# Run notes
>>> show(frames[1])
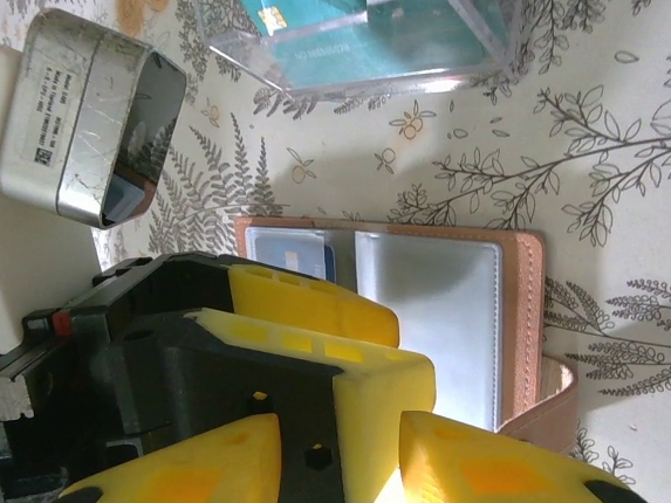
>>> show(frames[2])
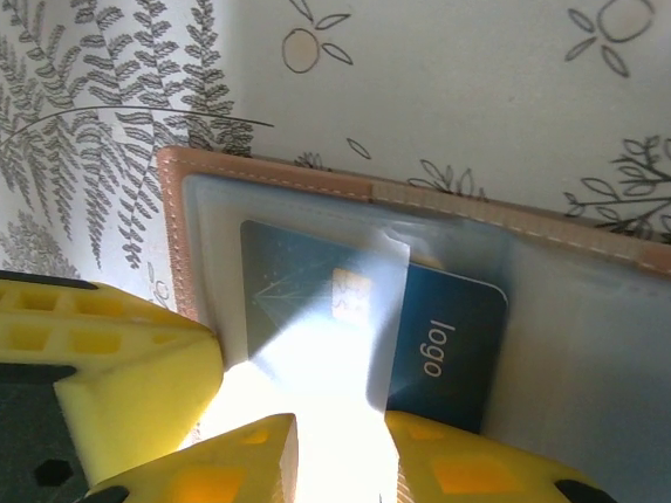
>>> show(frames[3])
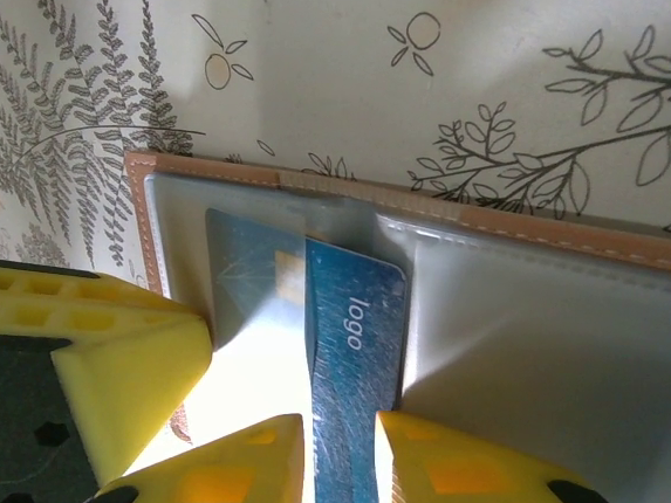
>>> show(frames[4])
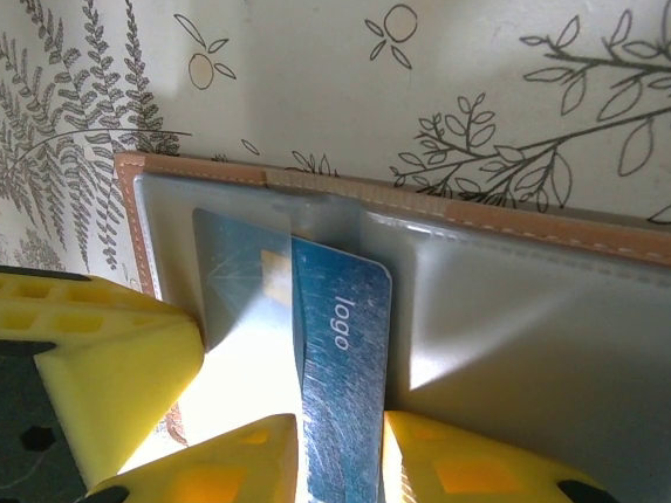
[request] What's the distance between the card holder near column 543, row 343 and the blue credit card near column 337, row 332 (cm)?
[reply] 3.7
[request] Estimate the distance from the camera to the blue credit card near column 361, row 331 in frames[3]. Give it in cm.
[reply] 9.0
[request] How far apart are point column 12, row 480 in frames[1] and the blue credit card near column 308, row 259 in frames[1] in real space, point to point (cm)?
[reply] 13.2
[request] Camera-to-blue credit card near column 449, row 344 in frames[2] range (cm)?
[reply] 7.9
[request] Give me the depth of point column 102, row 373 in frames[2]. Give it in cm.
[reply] 8.2
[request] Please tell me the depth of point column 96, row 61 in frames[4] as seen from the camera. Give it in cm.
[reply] 13.0
